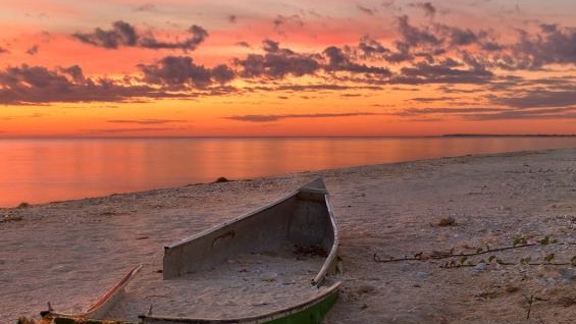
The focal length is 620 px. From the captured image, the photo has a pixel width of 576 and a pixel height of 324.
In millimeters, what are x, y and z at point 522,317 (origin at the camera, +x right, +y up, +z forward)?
(2147, -1427, 5377)

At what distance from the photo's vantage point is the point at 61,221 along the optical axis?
1366cm

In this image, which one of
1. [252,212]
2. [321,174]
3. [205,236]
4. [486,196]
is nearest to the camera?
[205,236]

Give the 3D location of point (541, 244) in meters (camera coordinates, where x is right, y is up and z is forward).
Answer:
(3.44, -1.11, 7.97)

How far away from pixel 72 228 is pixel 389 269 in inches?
290

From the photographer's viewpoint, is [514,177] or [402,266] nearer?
[402,266]

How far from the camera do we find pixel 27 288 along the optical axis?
7.61 m

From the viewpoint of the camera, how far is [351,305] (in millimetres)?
6148

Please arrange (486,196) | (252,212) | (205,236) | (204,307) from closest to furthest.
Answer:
(204,307) < (205,236) < (252,212) < (486,196)

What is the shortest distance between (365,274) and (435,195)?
29.8 feet

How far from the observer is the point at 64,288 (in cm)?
750

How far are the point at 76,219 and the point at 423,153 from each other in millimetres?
41758

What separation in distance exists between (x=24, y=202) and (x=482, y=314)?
18.2 meters

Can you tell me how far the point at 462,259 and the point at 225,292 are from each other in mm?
3158

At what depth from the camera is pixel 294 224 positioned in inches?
376

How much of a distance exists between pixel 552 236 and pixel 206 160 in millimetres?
38830

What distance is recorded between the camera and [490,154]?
42468mm

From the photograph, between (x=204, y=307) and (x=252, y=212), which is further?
(x=252, y=212)

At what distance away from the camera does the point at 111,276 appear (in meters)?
8.05

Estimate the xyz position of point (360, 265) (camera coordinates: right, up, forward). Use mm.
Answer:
(949, -1352, 7930)

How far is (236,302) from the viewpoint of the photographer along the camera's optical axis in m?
6.09

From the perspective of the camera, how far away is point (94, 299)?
6791 mm

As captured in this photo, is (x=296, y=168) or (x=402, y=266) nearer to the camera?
(x=402, y=266)
